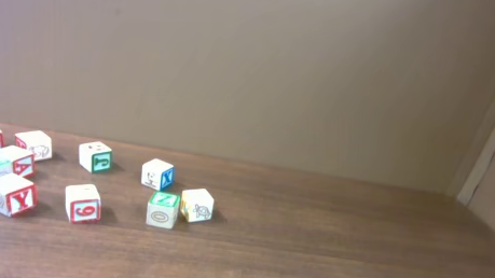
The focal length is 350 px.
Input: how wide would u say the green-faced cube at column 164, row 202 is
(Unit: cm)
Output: 3.4 centimetres
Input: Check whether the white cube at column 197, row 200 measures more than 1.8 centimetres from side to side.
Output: yes
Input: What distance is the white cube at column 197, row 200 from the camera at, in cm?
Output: 42.8 centimetres
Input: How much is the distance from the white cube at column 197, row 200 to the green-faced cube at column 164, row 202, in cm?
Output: 4.0 centimetres
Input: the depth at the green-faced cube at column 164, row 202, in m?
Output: 0.403 metres
